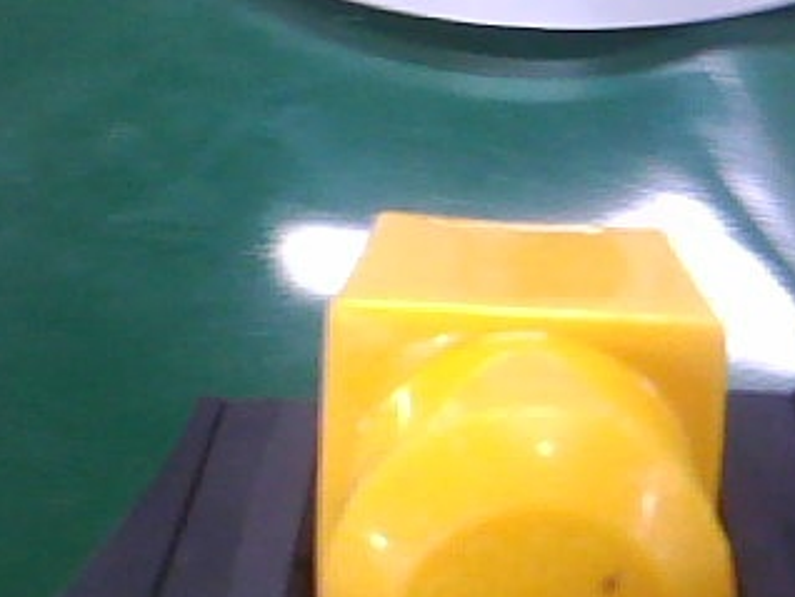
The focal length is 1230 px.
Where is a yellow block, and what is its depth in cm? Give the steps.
Location: (526, 585)
Edge pixels: (318, 505), (713, 508)
Apparent size = √((713 - 318)² + (508 - 505)²) = 395 px
Physical size ≈ 2.9 cm
Depth = focal length · physical size / apparent size = 1230 · 2.9 / 395 = 9.0 cm
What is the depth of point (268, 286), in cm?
49.0
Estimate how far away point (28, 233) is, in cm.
51.2
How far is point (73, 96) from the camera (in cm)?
56.0
